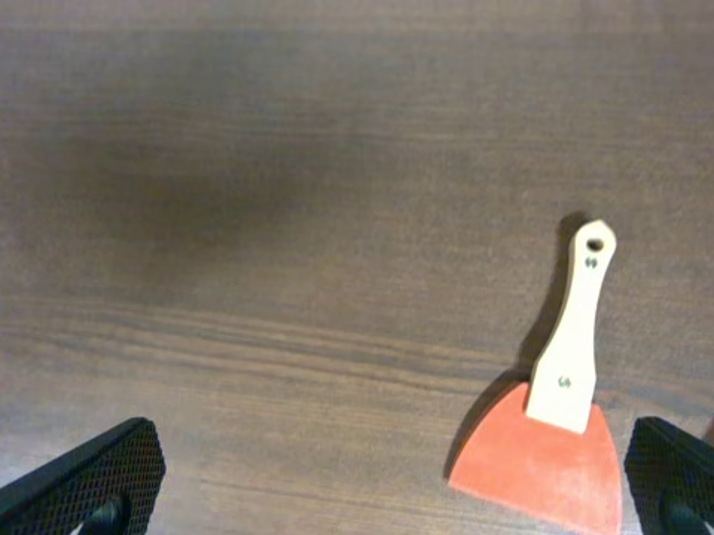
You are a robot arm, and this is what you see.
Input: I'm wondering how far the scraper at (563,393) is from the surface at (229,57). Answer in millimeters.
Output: 356 millimetres
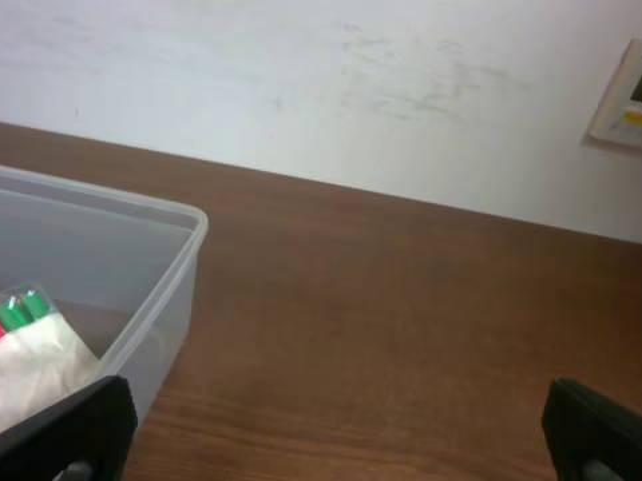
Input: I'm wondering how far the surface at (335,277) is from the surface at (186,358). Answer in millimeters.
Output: 170 millimetres
